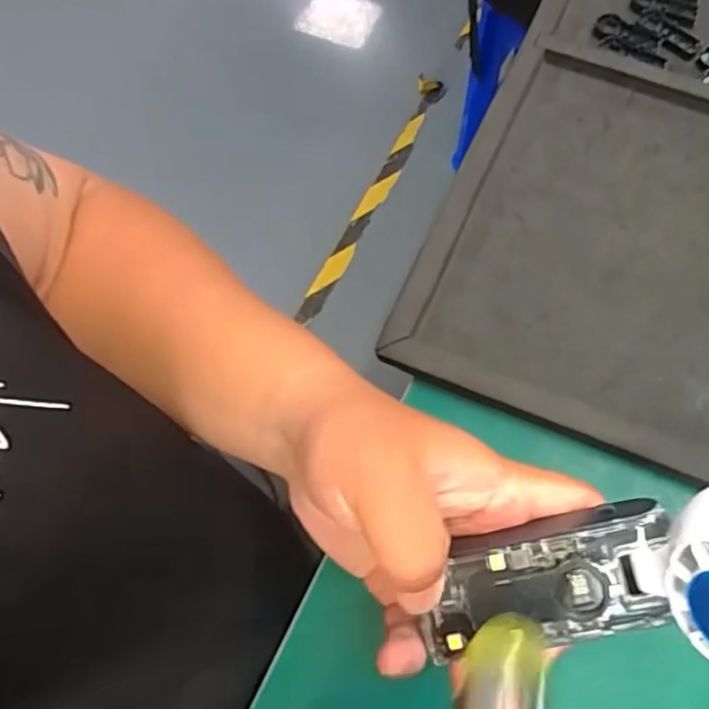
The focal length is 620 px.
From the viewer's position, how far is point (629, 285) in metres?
0.374

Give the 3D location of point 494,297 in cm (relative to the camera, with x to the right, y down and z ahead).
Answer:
(9.4, -3.8, 39.6)

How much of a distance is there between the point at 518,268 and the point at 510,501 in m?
0.186

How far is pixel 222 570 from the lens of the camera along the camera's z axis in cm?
35.0

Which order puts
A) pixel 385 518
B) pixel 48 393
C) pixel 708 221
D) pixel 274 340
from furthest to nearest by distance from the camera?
pixel 708 221
pixel 274 340
pixel 48 393
pixel 385 518

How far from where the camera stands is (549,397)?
358mm

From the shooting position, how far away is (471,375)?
369 mm

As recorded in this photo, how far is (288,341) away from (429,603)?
14.4 centimetres

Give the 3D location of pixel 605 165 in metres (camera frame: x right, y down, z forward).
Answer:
(0.182, -0.137, 0.409)

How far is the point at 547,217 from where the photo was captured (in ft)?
1.316

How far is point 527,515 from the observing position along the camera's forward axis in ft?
0.868

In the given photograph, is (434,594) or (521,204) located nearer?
(434,594)

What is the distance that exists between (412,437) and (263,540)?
181mm

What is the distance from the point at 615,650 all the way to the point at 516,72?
0.380 meters

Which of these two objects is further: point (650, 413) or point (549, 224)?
point (549, 224)

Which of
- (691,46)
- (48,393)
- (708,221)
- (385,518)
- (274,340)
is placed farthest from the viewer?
(691,46)

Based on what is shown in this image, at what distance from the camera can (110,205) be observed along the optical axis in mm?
396

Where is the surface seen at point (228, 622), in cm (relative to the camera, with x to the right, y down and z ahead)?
(-5.6, 13.1, 34.5)

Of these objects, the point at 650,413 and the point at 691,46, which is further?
the point at 691,46

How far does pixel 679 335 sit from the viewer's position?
0.357m

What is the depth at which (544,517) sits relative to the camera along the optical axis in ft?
0.871

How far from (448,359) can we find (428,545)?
6.29 inches

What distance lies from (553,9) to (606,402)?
31.2 centimetres
